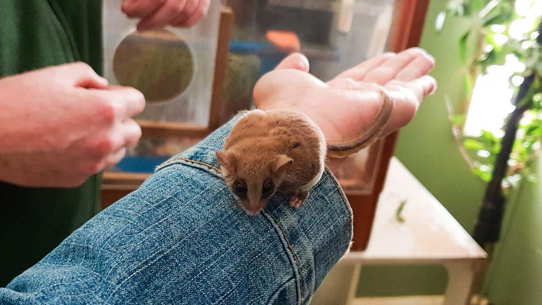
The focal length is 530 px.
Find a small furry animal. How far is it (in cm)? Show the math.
Pixel: (284, 154)
Opposite edges: (222, 174), (388, 119)
Size in the image = sqrt((388 - 222)**2 + (174 - 119)**2) = 175 px
Actual size ~ 14.5 cm
Depth = focal length * actual size / size in the image = 530 * 14.5 / 175 = 43.9 cm
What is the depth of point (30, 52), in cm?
43.4
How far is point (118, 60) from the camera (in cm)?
61.2
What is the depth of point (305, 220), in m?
0.41
